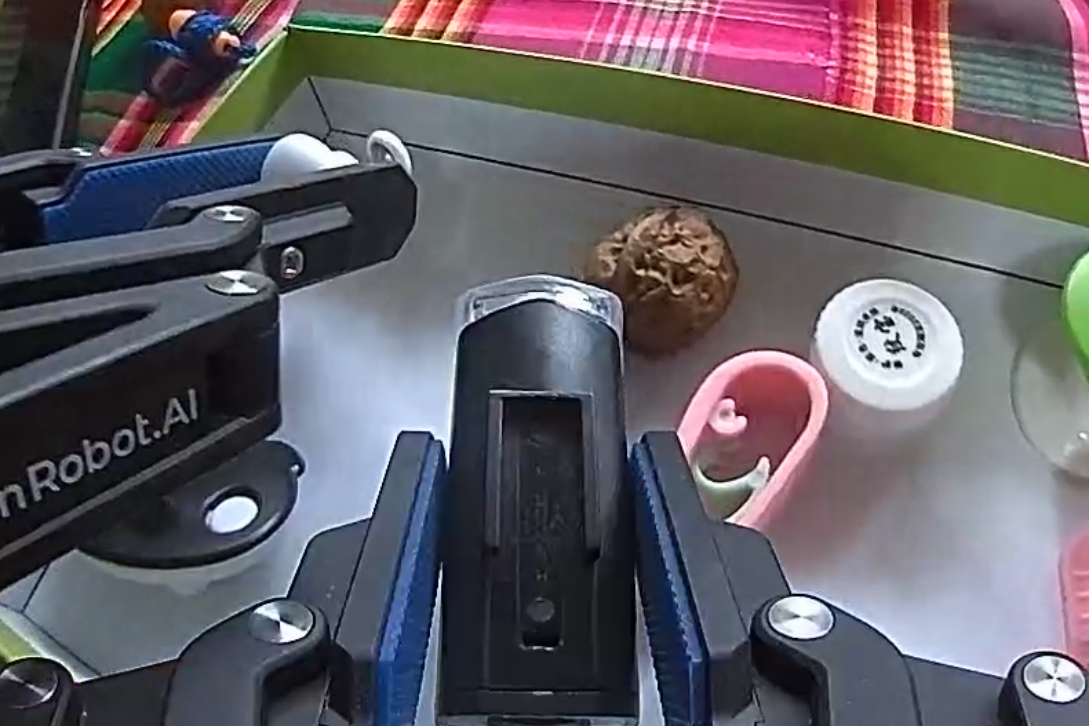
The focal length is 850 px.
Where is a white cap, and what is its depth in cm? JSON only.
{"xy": [889, 345], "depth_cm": 13.4}
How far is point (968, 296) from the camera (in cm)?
15.5
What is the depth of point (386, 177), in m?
0.150
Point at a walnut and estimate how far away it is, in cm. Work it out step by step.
Position in the image: (674, 270)
Endpoints: (633, 219), (703, 335)
Span in the image = sqrt((703 - 633)^2 + (335 - 219)^2) = 135 px
Actual span ≈ 2.4 cm
Depth = focal length * actual span / span in the image = 850 * 2.4 / 135 = 15.1 cm
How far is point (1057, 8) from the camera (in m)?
0.203
